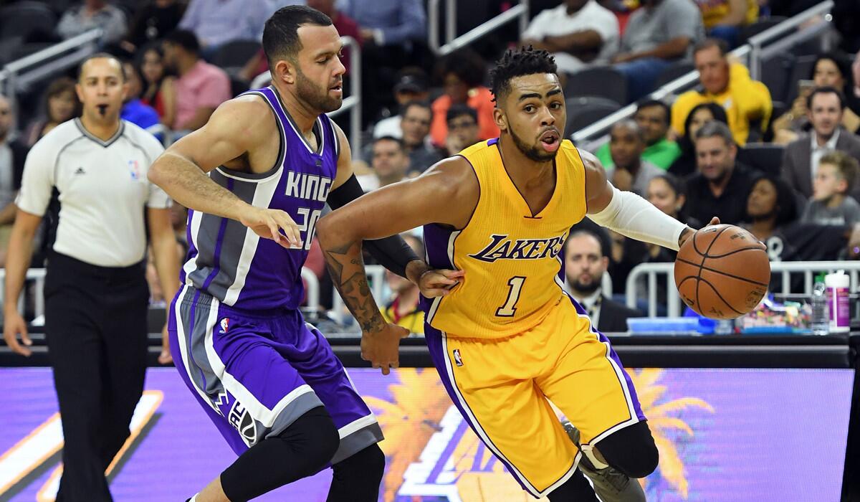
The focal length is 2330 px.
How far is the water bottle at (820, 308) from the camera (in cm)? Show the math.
Endpoints: (818, 276), (821, 334)
Physical size ≈ 25.7 cm
Size in pixels = sqrt((821 - 818)^2 + (334 - 276)^2) = 58 px
Depth = focal length * physical size / size in pixels = 2330 * 25.7 / 58 = 1032.4 cm
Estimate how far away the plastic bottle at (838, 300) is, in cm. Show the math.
Endpoints: (837, 270), (837, 331)
Physical size ≈ 26.7 cm
Size in pixels = 331 - 270 = 61 px
Depth = focal length * physical size / size in pixels = 2330 * 26.7 / 61 = 1019.9 cm
